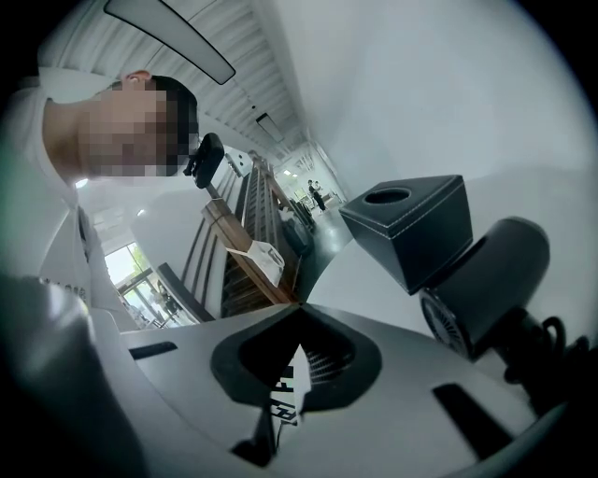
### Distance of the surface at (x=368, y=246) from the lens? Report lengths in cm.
22.4 centimetres.

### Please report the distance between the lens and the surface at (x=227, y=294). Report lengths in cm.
The camera is 206.6 centimetres from the surface at (x=227, y=294).

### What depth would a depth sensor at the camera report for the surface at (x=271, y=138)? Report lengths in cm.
Maybe 306.8 centimetres.

